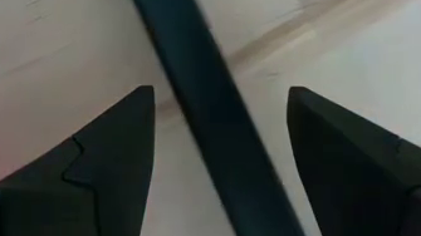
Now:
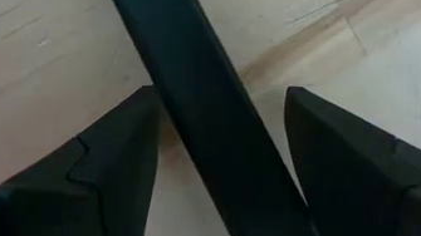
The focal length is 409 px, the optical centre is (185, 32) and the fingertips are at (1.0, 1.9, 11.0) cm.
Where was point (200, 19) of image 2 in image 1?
[203, 19]
